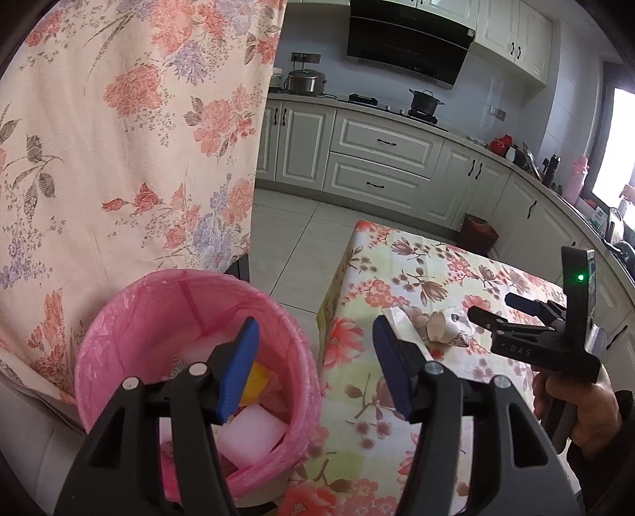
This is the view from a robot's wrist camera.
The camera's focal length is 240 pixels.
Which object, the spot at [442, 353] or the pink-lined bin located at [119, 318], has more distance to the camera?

the spot at [442, 353]

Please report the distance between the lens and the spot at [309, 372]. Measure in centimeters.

18.9 centimeters

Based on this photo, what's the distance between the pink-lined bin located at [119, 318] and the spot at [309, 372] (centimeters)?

21.6 centimeters

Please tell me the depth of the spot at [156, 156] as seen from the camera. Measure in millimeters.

261 millimeters

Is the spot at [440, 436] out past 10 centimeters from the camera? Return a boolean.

false

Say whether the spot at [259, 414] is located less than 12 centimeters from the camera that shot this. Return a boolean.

false

